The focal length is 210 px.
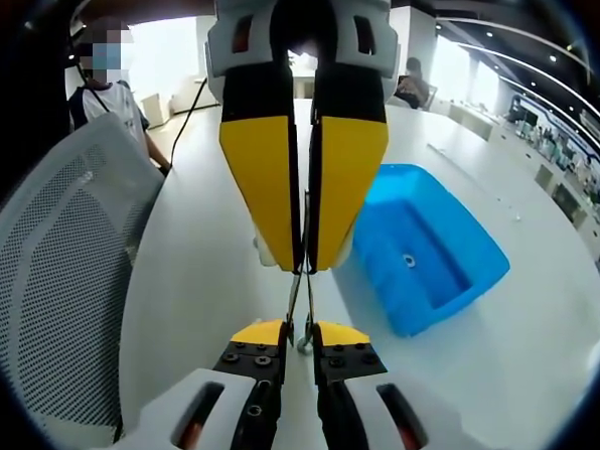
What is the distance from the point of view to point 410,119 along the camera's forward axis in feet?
2.054

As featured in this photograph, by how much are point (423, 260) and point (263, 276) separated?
155 millimetres

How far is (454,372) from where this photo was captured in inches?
4.07

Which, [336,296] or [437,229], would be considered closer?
[336,296]

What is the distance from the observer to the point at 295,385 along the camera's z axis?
0.112m

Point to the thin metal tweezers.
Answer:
(293, 296)

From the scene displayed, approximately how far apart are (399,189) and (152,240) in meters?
0.297

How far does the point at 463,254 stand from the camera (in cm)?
17.1

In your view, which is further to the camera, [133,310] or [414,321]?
[133,310]

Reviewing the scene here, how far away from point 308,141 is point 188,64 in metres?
4.264

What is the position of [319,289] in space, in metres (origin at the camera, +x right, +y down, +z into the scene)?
(0.016, 0.052, 0.168)

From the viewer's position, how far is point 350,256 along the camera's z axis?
19.3 cm

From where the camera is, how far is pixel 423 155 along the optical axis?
38.2 cm

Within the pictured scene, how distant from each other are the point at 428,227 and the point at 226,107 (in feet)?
0.787

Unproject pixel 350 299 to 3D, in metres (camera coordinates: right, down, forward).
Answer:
(0.041, 0.060, 0.161)

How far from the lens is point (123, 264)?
0.611 feet

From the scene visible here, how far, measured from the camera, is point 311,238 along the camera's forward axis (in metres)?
0.065

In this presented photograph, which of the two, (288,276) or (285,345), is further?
(288,276)
